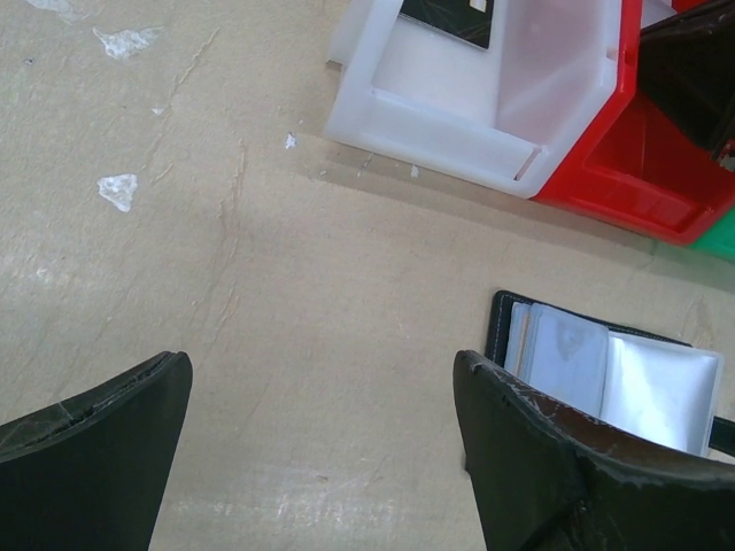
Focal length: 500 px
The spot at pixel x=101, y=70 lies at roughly 8.5in from the camera.
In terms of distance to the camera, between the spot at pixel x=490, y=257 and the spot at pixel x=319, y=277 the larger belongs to the spot at pixel x=490, y=257.
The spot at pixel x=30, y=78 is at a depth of 8.1in.
